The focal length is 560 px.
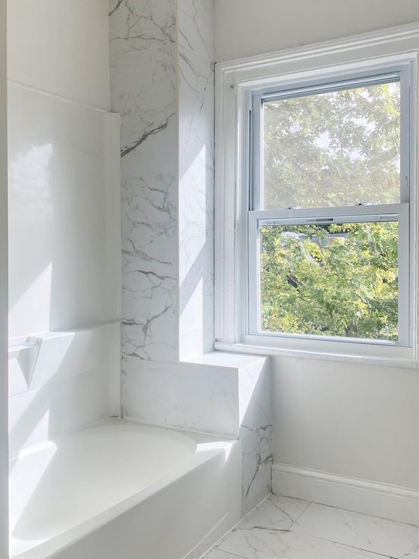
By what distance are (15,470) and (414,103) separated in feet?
7.56

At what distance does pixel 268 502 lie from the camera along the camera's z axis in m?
2.73

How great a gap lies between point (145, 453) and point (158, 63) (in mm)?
1858

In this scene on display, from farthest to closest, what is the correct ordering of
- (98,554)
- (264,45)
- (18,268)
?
(264,45) → (18,268) → (98,554)

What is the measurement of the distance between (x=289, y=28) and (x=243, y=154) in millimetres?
642

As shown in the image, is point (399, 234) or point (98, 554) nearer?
point (98, 554)

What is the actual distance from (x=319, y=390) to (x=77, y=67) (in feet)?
6.36

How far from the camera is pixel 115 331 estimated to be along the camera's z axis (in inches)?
112

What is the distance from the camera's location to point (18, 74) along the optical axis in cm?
234

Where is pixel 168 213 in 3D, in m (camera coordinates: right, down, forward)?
(-0.20, -0.32, 2.69)

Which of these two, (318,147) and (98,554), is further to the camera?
(318,147)

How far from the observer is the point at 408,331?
255 cm

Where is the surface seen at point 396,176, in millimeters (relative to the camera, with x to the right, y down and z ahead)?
(862, -476, 2582)

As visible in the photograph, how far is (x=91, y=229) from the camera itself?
2.74 metres

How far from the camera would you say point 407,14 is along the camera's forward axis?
2.45 meters

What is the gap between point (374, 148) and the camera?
2.62 metres

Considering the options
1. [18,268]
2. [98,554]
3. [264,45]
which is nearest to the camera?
[98,554]

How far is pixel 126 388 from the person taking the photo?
9.39ft

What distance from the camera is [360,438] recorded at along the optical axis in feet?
8.59

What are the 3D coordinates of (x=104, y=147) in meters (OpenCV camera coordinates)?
(-0.53, -0.67, 2.80)

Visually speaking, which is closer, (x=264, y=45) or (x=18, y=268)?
(x=18, y=268)

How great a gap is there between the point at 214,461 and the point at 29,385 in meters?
0.85

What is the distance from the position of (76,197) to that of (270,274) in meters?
1.05
